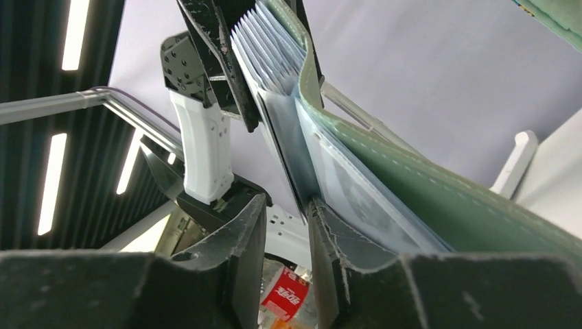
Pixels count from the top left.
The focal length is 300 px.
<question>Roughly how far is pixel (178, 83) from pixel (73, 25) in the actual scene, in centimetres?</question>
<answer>Roughly 210.0 centimetres</answer>
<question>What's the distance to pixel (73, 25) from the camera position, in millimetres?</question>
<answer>Roughly 1831 millimetres</answer>
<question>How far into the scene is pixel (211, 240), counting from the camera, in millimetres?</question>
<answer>Roughly 88 millimetres</answer>
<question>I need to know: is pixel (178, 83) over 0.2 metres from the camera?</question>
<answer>Yes</answer>
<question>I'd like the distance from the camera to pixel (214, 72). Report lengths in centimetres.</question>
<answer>Roughly 19.1 centimetres</answer>
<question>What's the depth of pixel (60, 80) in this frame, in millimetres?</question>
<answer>Roughly 1968 millimetres</answer>
